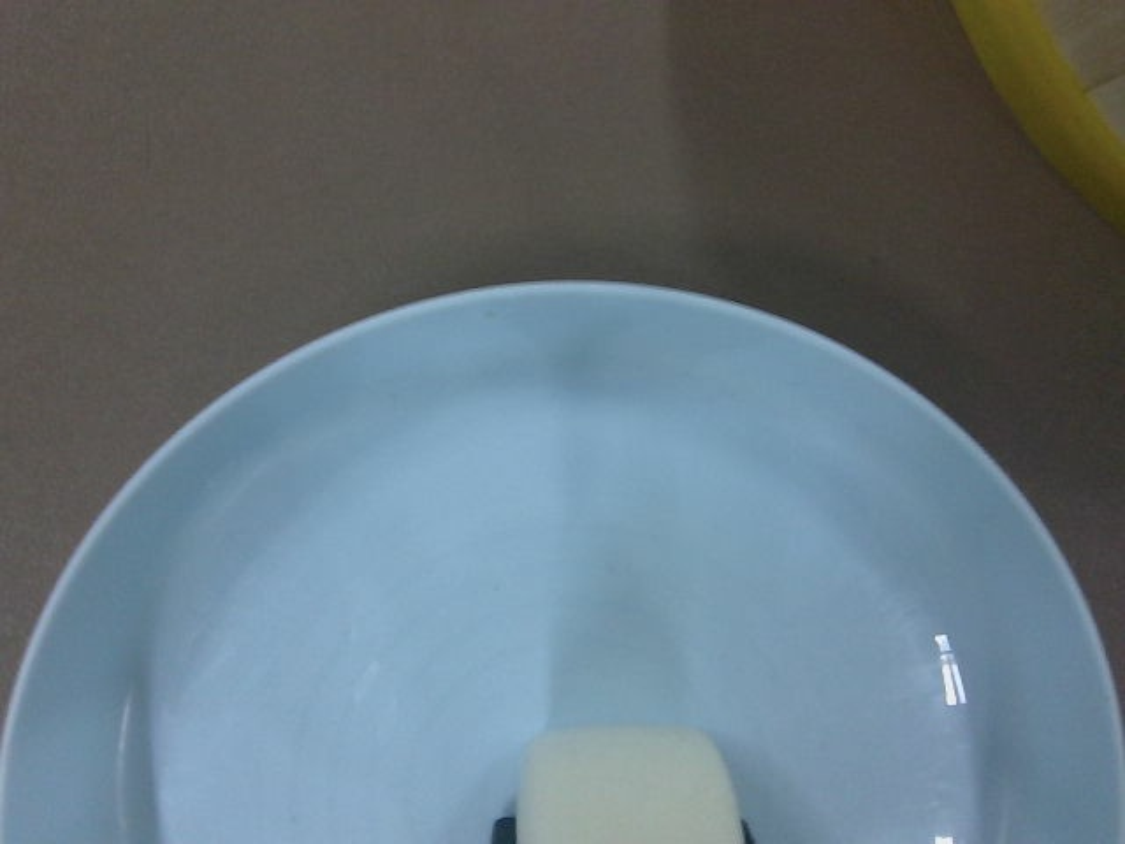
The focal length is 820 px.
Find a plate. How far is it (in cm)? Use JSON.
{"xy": [501, 514], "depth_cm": 14.7}
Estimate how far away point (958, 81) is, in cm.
14.7
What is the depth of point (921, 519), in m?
0.14
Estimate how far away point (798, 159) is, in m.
0.15
